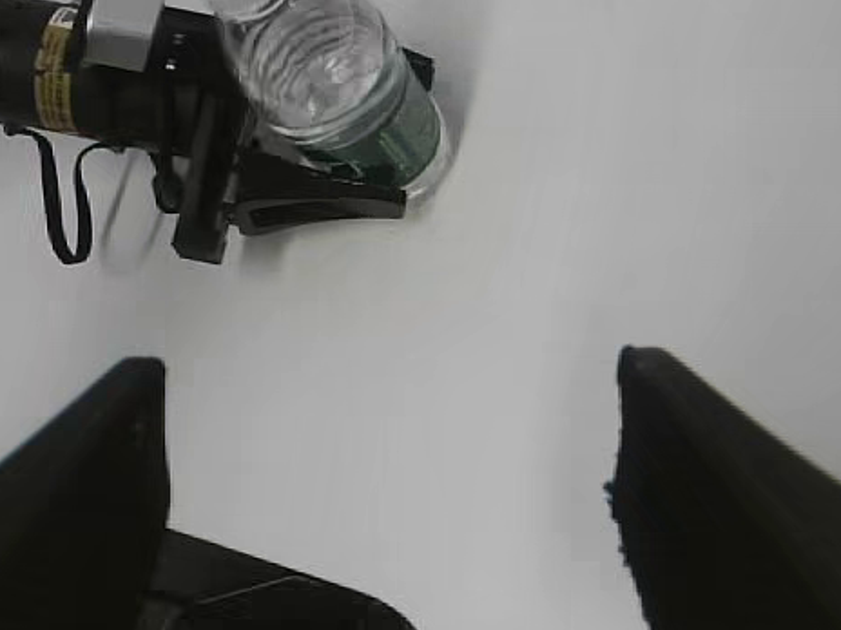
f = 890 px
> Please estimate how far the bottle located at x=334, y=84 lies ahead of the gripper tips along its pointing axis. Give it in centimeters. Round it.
21
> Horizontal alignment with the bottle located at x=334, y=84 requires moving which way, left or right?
left
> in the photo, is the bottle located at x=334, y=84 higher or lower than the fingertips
higher
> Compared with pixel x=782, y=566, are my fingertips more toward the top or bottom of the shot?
top
